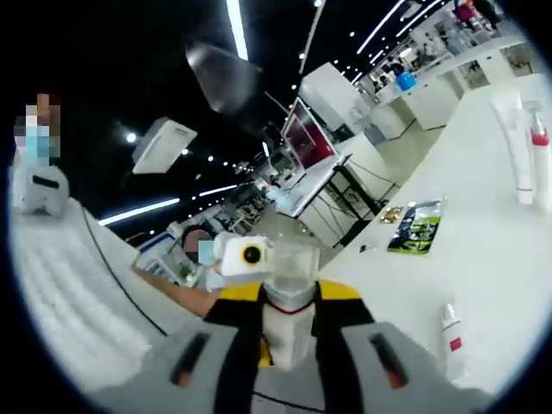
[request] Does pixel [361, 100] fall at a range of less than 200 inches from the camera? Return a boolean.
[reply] true
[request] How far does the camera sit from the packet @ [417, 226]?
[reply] Maybe 322 millimeters.
